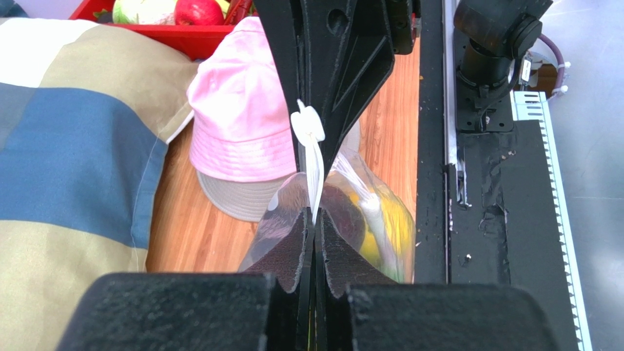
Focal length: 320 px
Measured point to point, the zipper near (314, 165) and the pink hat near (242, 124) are 0.218 m apart.
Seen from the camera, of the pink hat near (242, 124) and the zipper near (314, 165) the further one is the pink hat.
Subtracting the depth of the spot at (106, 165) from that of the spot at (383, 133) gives 0.097 m.
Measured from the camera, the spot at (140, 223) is 0.377 m away.
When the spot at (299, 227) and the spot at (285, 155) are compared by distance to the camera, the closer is the spot at (299, 227).
